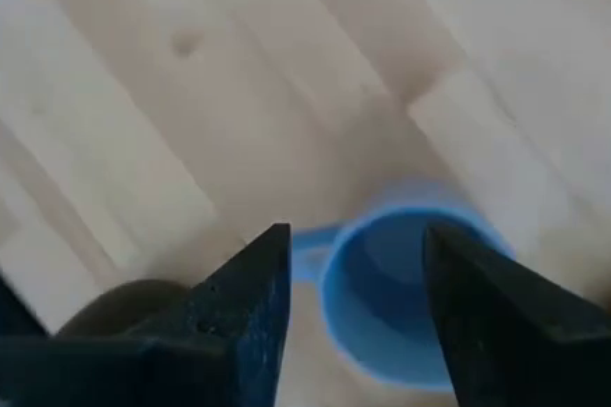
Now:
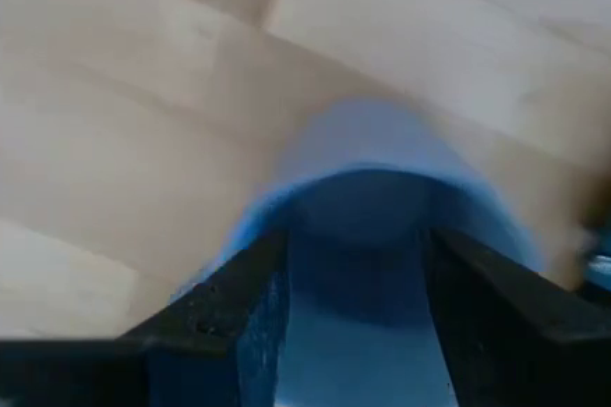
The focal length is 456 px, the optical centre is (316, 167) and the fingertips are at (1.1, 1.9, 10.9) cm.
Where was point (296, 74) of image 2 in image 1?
[410, 149]
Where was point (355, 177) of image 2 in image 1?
[403, 227]
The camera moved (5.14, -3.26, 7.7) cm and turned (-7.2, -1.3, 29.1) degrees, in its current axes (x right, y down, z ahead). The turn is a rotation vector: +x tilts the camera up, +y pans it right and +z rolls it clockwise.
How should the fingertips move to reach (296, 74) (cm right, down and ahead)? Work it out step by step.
Match in image 1: (410, 149)
Lens distortion: small
Without the rotation = (410, 149) rotated by (7.2, 1.3, -29.1) degrees = (387, 46)
Shift in x = 387 − 296 = 91 px
Pixels from centre = 387 − 316 = 71 px
Depth = (focal length × move right − pixels from centre × move ahead) / shift = (456 × 5.14 − 71 × 7.7) / 91 = (2343.84 − 546.7) / 91 = 1797.14 / 91 = 19.7 cm
Right of the camera = (x − centre x) × depth / focal length = (296 − 316) × 19.7 / 456 = -0.9 cm
Down from the camera = (y − centre y) × depth / focal length = (74 − 167) × 19.7 / 456 = -4.0 cm
From the fingertips = (right, down, depth) − fingertips = (-0.9, -4.0, 19.7) − (1.1, 1.9, 10.9) = (-2.0, -5.9, 8.8) cm
Is that point where the fingertips would close? no
